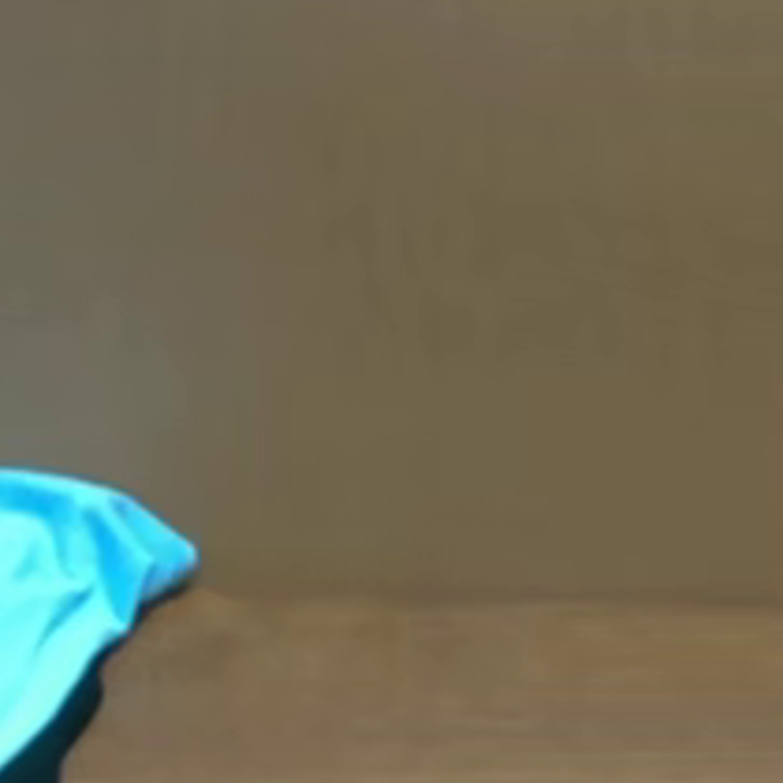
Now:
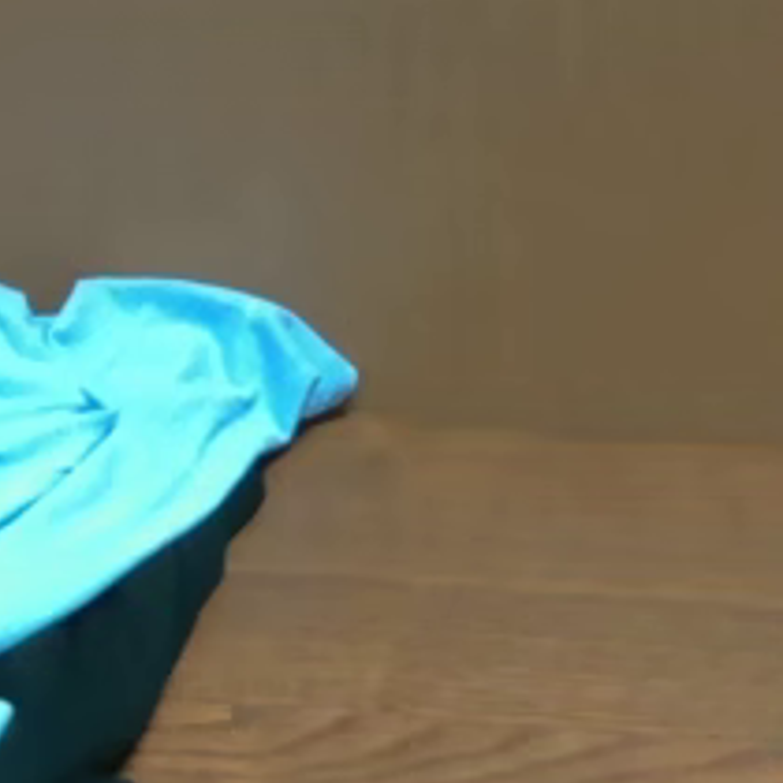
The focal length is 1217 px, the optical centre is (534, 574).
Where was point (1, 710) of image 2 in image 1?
out of view
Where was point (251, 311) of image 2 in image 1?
[83, 499]
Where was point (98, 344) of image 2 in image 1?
out of view
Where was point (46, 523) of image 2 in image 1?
out of view
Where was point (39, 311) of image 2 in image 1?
out of view
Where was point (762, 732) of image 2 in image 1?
out of view
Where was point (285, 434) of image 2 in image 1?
[123, 625]
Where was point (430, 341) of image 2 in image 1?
[268, 516]
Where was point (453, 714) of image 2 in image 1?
out of view
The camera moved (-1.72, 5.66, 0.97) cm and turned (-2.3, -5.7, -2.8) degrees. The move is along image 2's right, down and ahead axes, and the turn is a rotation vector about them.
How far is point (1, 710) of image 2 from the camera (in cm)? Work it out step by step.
In image 1: out of view, so can't triangulate
Depth by eye: about 33.8 cm
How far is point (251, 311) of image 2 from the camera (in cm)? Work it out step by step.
In image 1: (83, 499)
Lens distortion: small
Corrected for the turn = (83, 499) rotated by (2.3, 5.7, 2.8) degrees = (220, 434)
Shift in y = 434 - 311 = 123 px
Pixels from centre = 434 - 574 = -140 px
Depth = (focal length * move down - pixels from centre * move ahead) / shift = (1217 * 5.66 - (-140) * 0.97) / 123 = (6888.22 - (-135.8)) / 123 = 7024.02 / 123 = 57.1 cm
